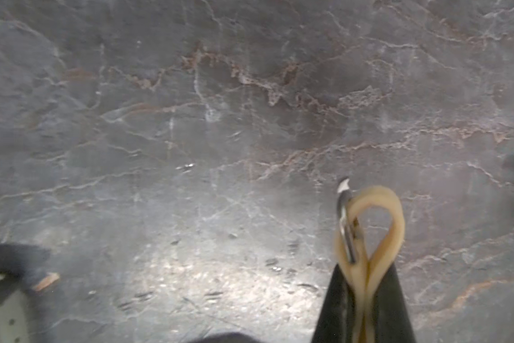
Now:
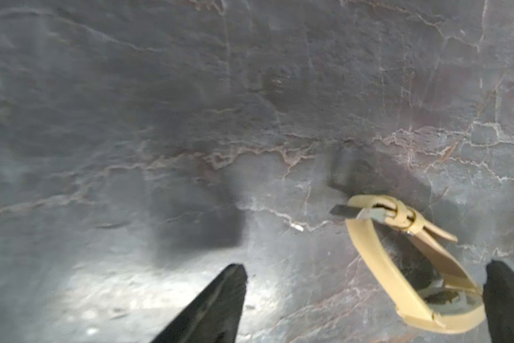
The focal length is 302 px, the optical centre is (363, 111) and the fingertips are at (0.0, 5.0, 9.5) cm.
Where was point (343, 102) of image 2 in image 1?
out of view
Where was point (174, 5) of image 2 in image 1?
[463, 44]
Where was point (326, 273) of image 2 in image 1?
[502, 218]
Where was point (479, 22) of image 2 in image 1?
out of view
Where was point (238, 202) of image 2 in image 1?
[469, 161]
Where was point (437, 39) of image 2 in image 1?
out of view
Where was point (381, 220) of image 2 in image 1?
out of view
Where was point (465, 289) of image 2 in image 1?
out of view
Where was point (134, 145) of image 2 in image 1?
[432, 119]
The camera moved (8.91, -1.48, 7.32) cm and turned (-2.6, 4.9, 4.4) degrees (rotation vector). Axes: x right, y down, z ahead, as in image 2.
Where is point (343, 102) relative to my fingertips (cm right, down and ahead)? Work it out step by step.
Same point in image 1: out of view, so can't triangulate
Depth by eye ≈ 11.2 cm
Right of the camera = (x - centre x) · depth / focal length = (343 - 363) · 11.2 / 302 = -0.7 cm
Down from the camera = (y - centre y) · depth / focal length = (102 - 111) · 11.2 / 302 = -0.3 cm
Offset = (right, down, depth) - fingertips = (-0.7, -0.3, 11.2) - (0.0, 5.0, 9.5) = (-0.7, -5.3, 1.7) cm
Between the fingers? no
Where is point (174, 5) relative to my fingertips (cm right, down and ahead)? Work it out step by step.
Same point in image 1: (463, 44)
Lens distortion: small
With the camera's turn undone = (463, 44) rotated by (2.6, -4.9, -4.4) degrees = (430, 25)
Parallax in x = 430 - 174 = 256 px
Pixels from centre = 430 - 363 = 67 px
Depth = (focal length · move right - pixels from centre · move ahead) / parallax = (302 · 8.91 - 67 · 7.32) / 256 = (2690.82 - 490.44) / 256 = 2200.38 / 256 = 8.6 cm
Right of the camera ≈ -5.4 cm
Down from the camera ≈ -2.8 cm
Offset = (right, down, depth) - fingertips = (-5.4, -2.8, 8.6) - (0.0, 5.0, 9.5) = (-5.4, -7.8, -0.9) cm
Between the fingers? no
